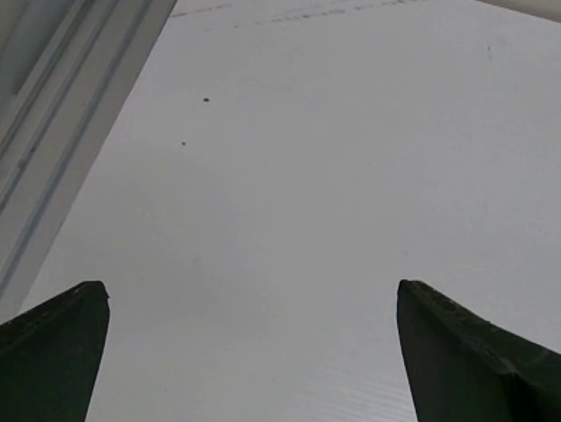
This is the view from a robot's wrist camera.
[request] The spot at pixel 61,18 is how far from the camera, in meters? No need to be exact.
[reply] 0.64 m.
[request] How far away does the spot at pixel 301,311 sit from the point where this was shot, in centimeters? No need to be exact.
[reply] 39 cm.
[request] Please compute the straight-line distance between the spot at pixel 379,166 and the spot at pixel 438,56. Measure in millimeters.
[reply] 141 mm.
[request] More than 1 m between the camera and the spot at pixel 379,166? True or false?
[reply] False.
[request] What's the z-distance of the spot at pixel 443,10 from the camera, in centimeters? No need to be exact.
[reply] 55 cm.
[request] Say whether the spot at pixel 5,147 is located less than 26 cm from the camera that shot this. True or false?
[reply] False.
